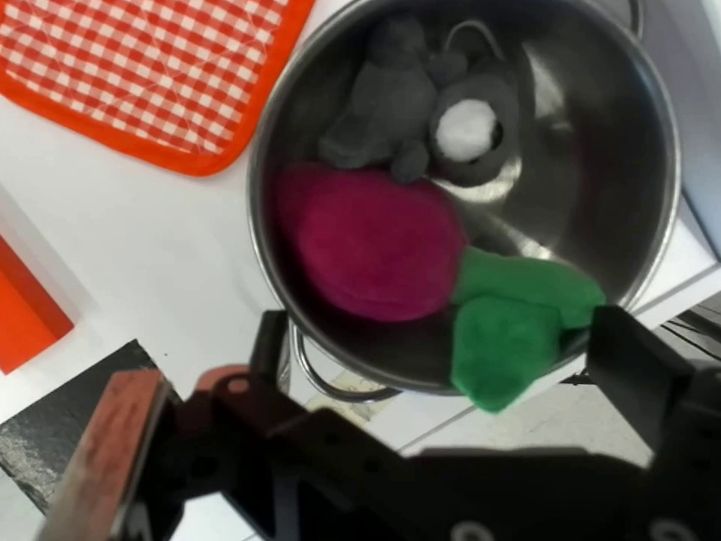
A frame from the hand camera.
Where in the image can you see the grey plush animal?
390,106
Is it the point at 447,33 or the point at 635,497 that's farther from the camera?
The point at 447,33
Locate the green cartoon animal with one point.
There isn't a green cartoon animal in this view.
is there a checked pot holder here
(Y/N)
Y
